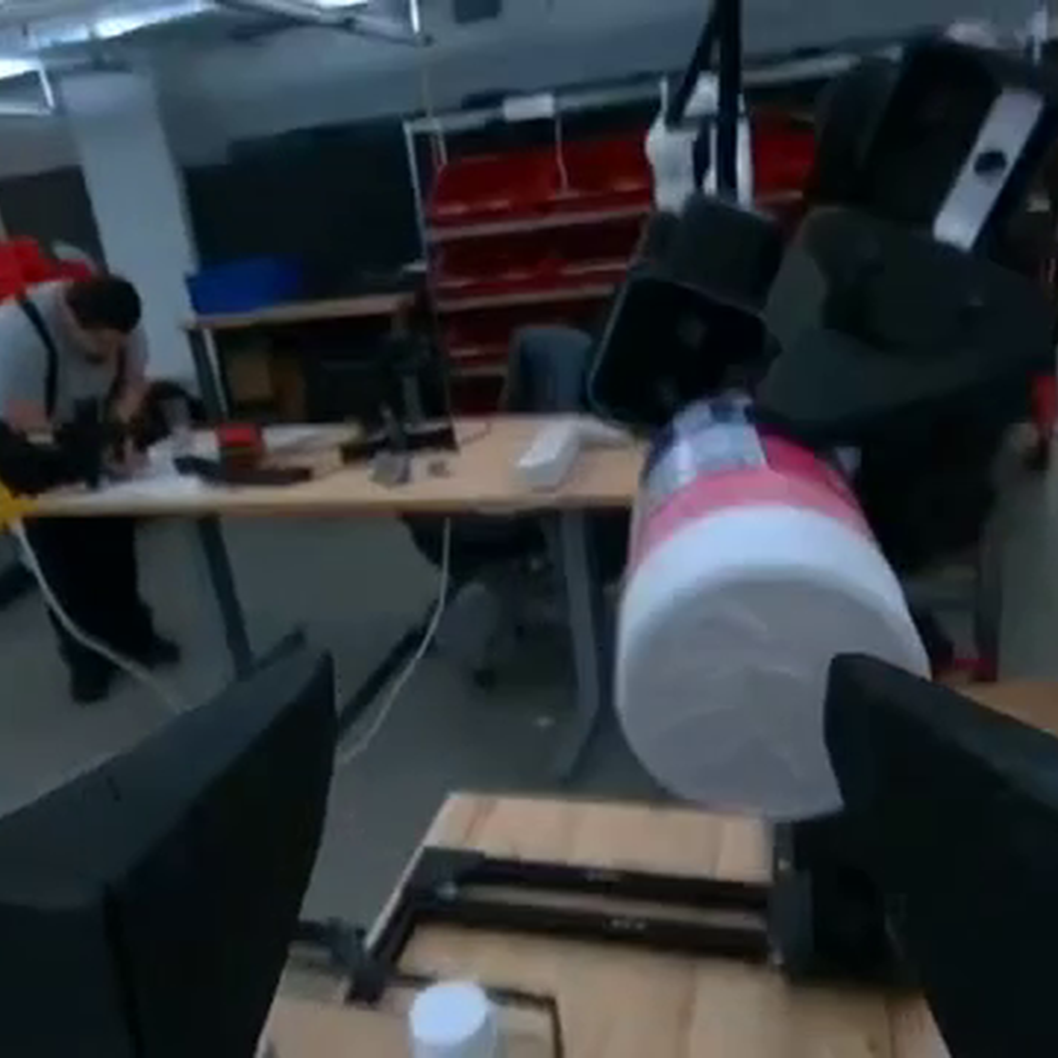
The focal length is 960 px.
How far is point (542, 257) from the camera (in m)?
5.026
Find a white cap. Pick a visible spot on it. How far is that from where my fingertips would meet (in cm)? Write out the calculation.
Where the fingertips would meet: pixel (603, 705), depth ≈ 11.0 cm
White cap: pixel (454, 1015), depth ≈ 45.5 cm
Ahead = object depth − fingertip depth = 45.5 − 11.0 = 34.5 cm
Right of the fingertips ≈ -3.9 cm
Down from the fingertips ≈ 21.0 cm
Total distance = √(ahead² + right² + down²) = √(34.5² + (-3.9)² + 21.0²) = 40.6 cm
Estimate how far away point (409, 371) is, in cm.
328.2
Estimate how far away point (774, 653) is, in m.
0.118
